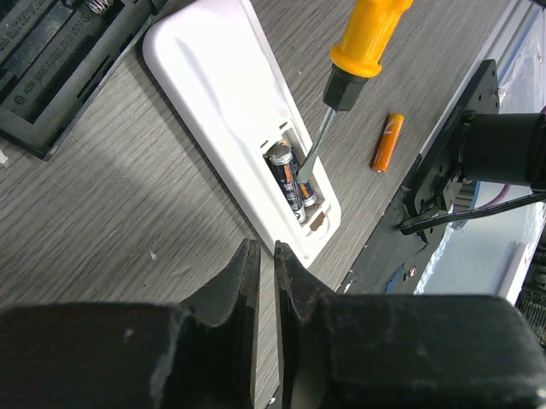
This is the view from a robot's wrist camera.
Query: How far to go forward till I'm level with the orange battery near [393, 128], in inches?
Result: It's 4.3in.
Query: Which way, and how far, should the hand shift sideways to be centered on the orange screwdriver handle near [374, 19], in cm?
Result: 3.4cm right to line up with the orange screwdriver handle near [374, 19].
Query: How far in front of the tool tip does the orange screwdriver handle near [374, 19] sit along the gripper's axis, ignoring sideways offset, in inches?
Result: 1.1in.
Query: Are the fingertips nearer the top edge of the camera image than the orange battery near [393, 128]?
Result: No.
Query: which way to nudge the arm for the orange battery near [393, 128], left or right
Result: My answer: right.
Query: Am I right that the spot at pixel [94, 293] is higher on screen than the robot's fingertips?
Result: No.
